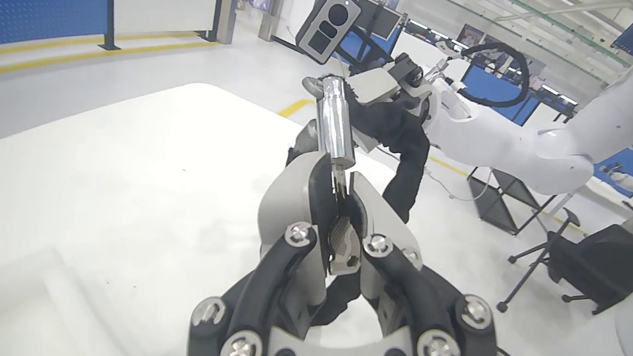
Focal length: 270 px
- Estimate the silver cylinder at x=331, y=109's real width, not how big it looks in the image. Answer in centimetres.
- It measures about 1.7 centimeters.
